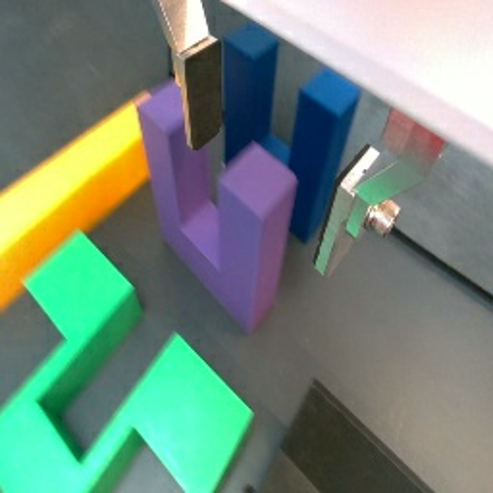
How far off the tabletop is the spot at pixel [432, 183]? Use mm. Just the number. 37
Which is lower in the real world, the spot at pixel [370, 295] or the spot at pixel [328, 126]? spot at pixel [370, 295]
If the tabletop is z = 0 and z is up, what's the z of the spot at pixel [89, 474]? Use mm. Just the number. 30
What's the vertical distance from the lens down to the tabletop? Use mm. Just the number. 208
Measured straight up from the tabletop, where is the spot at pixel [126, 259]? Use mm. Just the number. 0
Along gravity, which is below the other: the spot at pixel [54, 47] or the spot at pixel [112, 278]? spot at pixel [112, 278]
